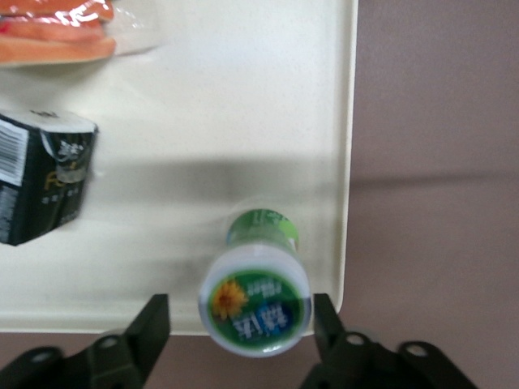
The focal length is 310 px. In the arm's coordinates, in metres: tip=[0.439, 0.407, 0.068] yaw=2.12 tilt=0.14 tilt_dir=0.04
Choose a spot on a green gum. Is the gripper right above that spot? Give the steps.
Green gum: pixel (256, 300)
Going straight down, the gripper lands at: (243, 302)
Gap right in the image ≈ 0.007 m
Gap up in the image ≈ 0.005 m
Image right, in the arm's axes = (cos(yaw), sin(yaw)) = (cos(2.12), sin(2.12)) = (-0.522, 0.853)
Image up, in the arm's axes = (-sin(yaw), cos(yaw)) = (-0.853, -0.522)
Move = gap right × image right + gap up × image up = 0.007 × (-0.522, 0.853) + 0.005 × (-0.853, -0.522) = (-0.008, 0.003) m
New position = tip + move = (0.439, 0.407) + (-0.008, 0.003) = (0.431, 0.410) m
Distance to move = √((-0.008)² + 0.003²) = 0.009 m
Lined up (within 0.02 m)? 0.009 < 0.02, so yes
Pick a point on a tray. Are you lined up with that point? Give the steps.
Tray: pixel (203, 105)
Going straight down, the gripper lands at: (243, 302)
Gap right in the image ≈ -0.033 m
Gap up in the image ≈ 0.097 m
Image right, in the arm's axes = (cos(yaw), sin(yaw)) = (cos(2.12), sin(2.12)) = (-0.522, 0.853)
Image up, in the arm's axes = (-sin(yaw), cos(yaw)) = (-0.853, -0.522)
Move = gap right × image right + gap up × image up = -0.033 × (-0.522, 0.853) + 0.097 × (-0.853, -0.522) = (-0.066, -0.079) m
New position = tip + move = (0.439, 0.407) + (-0.066, -0.079) = (0.373, 0.328) m
Distance to move = √((-0.066)² + (-0.079)²) = 0.103 m
Lined up (within 0.02 m)? 0.103 ≥ 0.02, so no
